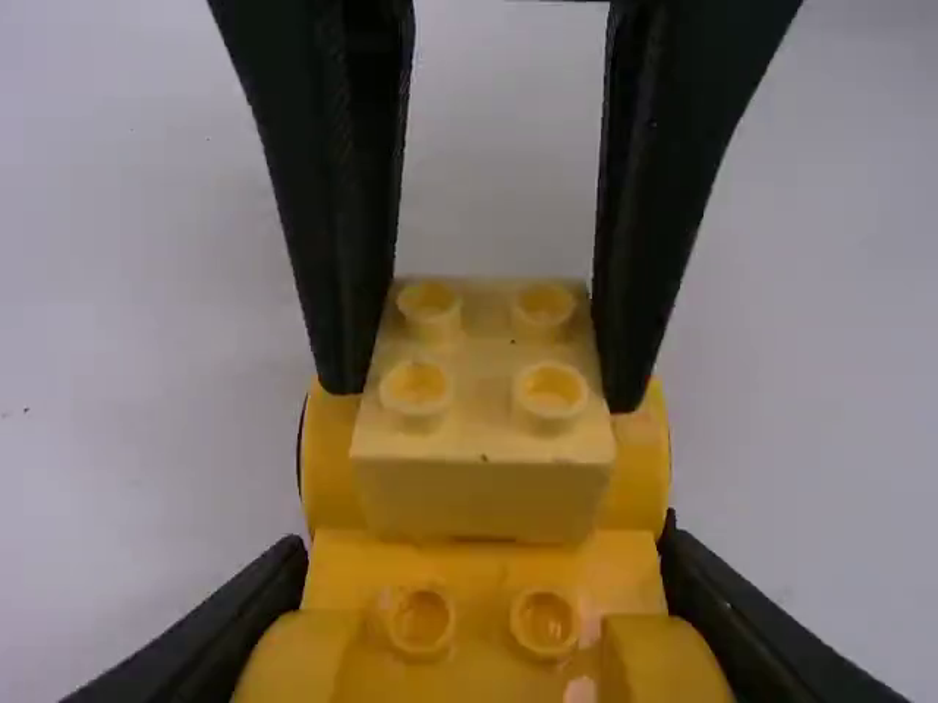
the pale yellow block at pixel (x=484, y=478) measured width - 3 cm
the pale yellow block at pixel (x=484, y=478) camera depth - 7 cm
